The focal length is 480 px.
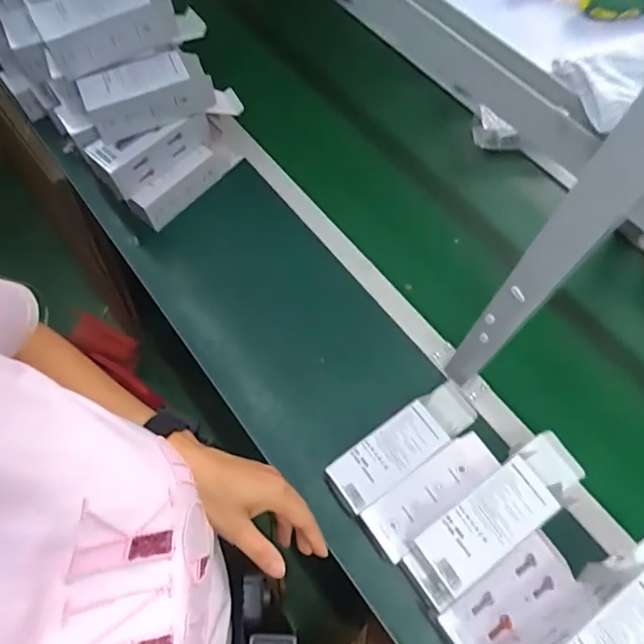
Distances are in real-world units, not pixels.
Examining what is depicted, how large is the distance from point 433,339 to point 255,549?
0.480 metres

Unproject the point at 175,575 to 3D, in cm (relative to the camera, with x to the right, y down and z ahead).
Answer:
(-8.1, 14.0, 26.7)

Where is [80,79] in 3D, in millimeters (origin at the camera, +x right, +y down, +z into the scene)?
(-353, -355, 706)

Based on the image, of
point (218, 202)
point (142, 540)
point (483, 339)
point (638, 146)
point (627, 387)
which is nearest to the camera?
point (142, 540)

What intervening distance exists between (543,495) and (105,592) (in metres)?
0.490

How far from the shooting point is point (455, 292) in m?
1.095

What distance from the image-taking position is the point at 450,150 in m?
1.012

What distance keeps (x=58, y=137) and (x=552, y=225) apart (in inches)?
35.80

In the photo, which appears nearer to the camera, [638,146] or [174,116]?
[638,146]

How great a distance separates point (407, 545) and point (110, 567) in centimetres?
44.9

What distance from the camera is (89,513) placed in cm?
23.6

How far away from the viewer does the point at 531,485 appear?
0.564 meters

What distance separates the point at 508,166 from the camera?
934 mm

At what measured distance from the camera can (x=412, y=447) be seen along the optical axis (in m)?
0.654

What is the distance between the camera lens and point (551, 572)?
1.929 feet

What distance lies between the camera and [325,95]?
1.127 m

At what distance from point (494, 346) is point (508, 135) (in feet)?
1.667

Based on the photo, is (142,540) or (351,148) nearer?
(142,540)

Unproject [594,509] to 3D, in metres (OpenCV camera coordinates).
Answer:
(0.364, 0.250, 0.646)

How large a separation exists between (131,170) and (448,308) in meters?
0.729

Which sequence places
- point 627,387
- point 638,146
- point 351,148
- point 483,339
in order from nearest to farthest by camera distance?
point 638,146 < point 483,339 < point 627,387 < point 351,148

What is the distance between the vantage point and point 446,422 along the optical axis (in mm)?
728

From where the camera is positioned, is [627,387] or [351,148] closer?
[627,387]
